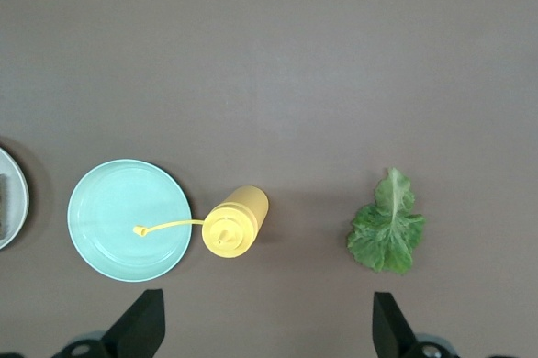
Is 80 centimeters more than the distance from the fingertips to the green lettuce leaf?

yep

